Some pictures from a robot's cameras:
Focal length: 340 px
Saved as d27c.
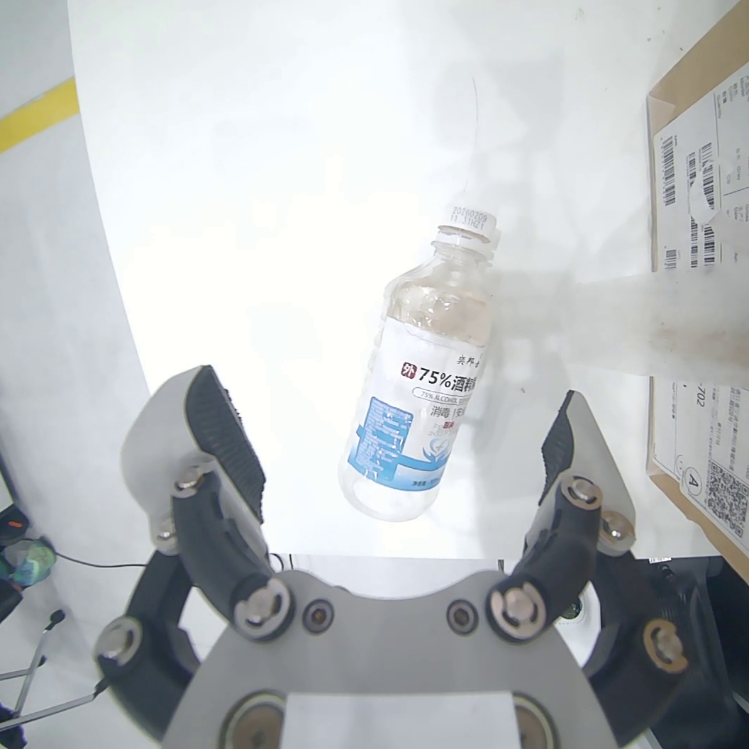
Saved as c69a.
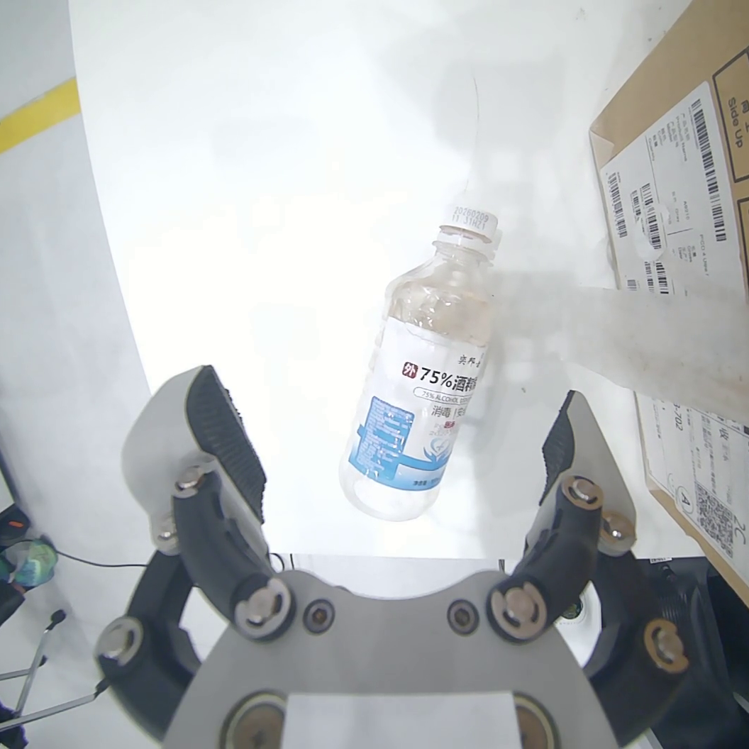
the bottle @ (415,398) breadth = 6.0 cm.
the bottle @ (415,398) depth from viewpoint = 17.7 cm.
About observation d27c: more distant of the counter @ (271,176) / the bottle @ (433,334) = The counter.
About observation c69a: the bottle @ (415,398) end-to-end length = 17.4 cm.
